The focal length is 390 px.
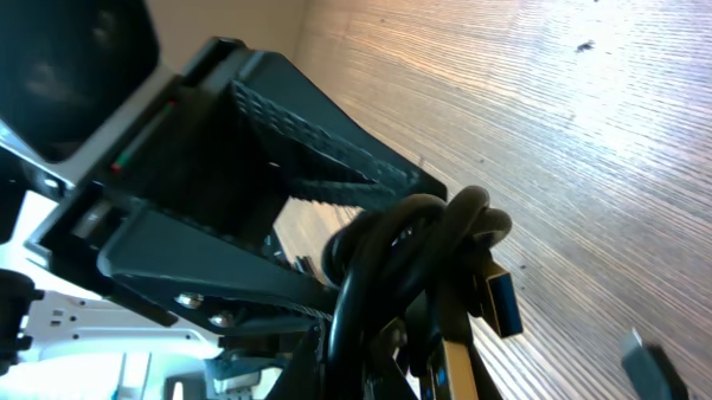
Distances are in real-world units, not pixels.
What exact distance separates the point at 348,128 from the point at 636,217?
220mm

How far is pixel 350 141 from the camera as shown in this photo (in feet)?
0.384

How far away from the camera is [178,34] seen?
792 millimetres

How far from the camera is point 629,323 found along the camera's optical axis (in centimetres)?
23.9

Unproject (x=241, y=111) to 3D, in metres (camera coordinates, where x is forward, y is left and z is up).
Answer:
(0.135, 0.041, 0.031)

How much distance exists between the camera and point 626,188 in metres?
0.251

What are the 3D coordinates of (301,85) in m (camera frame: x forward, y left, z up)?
(0.125, 0.018, 0.037)

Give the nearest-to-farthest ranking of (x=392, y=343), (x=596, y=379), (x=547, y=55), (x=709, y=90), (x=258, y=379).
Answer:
(x=392, y=343)
(x=709, y=90)
(x=596, y=379)
(x=547, y=55)
(x=258, y=379)

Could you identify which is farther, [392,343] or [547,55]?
[547,55]

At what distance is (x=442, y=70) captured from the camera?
16.71 inches

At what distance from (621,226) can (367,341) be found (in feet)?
0.786

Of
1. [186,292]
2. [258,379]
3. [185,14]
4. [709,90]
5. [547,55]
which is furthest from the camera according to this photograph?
[185,14]

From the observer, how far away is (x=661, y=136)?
23.8 centimetres

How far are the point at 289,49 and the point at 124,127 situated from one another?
32.85 inches

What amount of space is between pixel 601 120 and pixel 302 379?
28.6cm

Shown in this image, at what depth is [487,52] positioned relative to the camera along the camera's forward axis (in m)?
0.371

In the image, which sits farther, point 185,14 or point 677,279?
point 185,14

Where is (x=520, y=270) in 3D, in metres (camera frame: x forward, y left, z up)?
(0.310, -0.132, -0.056)

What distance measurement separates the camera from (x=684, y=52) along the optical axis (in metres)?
0.234

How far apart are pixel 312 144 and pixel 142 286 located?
6.4cm

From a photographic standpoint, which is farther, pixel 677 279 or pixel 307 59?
pixel 307 59

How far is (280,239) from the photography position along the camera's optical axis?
80.7 centimetres

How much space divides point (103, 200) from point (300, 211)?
61.7 centimetres
